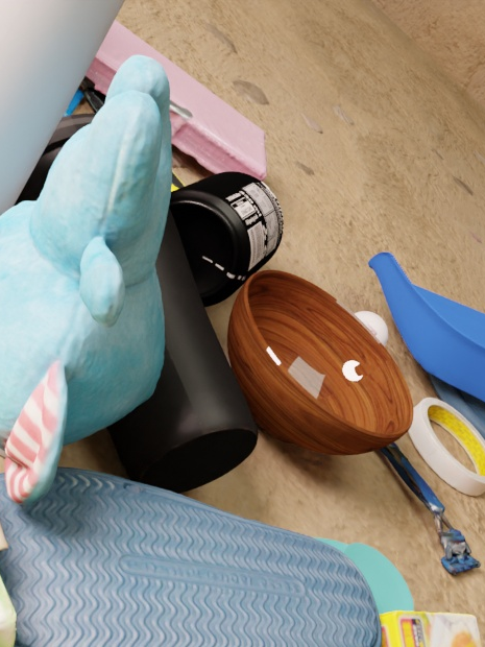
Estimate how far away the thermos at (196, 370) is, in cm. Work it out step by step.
Edges: (60, 121), (204, 485)
Real size across the line of sight ≈ 22.5 cm
Size in the image = √((204 - 60)² + (485 - 121)²) = 391 px
Focal length ≈ 960 px
Depth = focal length · real size / size in the image = 960 · 22.5 / 391 = 55.2 cm
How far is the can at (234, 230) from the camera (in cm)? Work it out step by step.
Edges: (193, 182), (232, 294)
Real size across the line of sight ≈ 8.6 cm
Size in the image = √((232 - 193)² + (294 - 182)²) = 119 px
Depth = focal length · real size / size in the image = 960 · 8.6 / 119 = 69.4 cm
